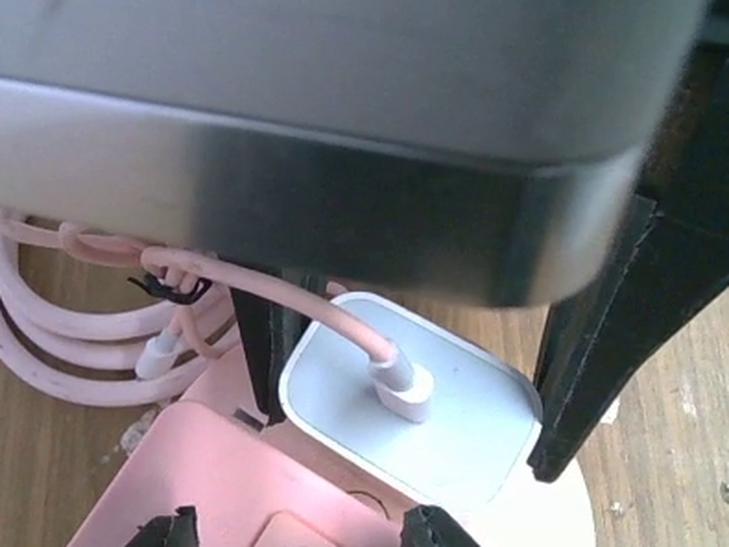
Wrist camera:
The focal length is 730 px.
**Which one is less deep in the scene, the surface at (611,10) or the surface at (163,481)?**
the surface at (611,10)

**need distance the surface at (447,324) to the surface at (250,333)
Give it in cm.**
9.3 cm

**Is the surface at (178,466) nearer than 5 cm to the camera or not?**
no

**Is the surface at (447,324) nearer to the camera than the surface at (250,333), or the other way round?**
the surface at (250,333)

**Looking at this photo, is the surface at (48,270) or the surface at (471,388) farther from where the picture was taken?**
the surface at (48,270)

